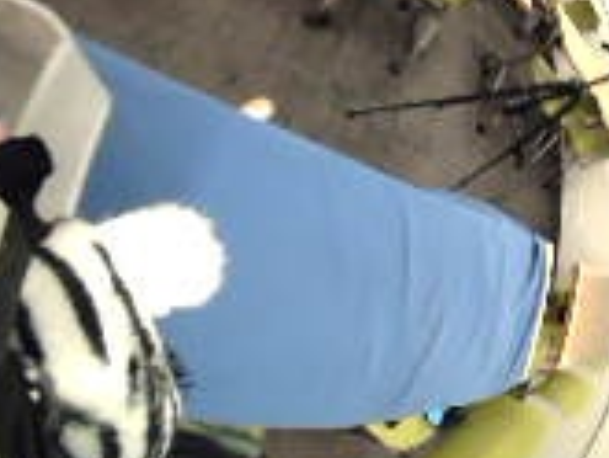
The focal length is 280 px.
Input: What depth does the camera see the surface at <441, 271> at?
Output: Somewhere near 53.0 cm.
Input: What is the distance between the camera and the surface at <533, 38>?
Output: Its depth is about 201.1 cm.
Input: Let me know the depth of the surface at <393, 238>.
Output: 47.9 cm.
Input: distance from camera to the surface at <204, 60>?
Output: The camera is 97.0 cm from the surface at <204, 60>.
Input: Between the surface at <201, 334> and the surface at <304, 282>, which is further from where the shot was taken?
Output: The surface at <304, 282>, it's more distant.
Input: Between the surface at <393, 238> and the surface at <441, 271>, how far is it?
Output: About 14.9 cm apart.
Input: How far is the surface at <533, 38> from the surface at <201, 334>?
Output: Best guess: 388.6 cm.
